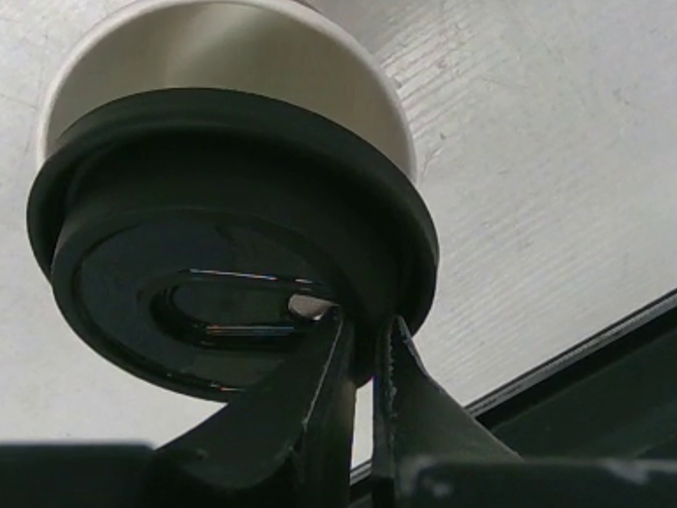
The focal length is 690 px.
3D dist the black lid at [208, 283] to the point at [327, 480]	2 in
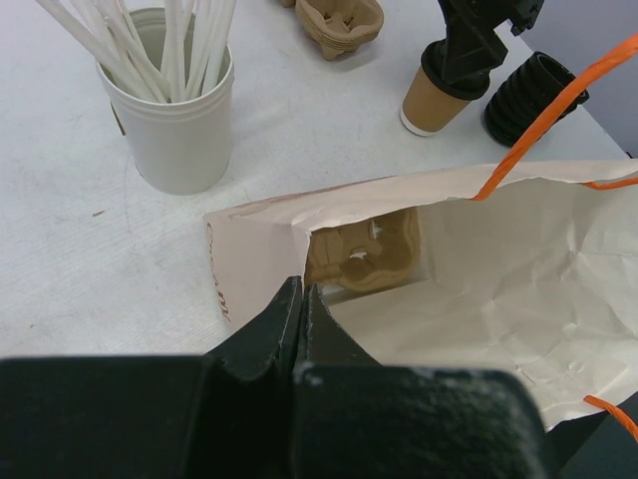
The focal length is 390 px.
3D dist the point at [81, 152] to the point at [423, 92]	16 in
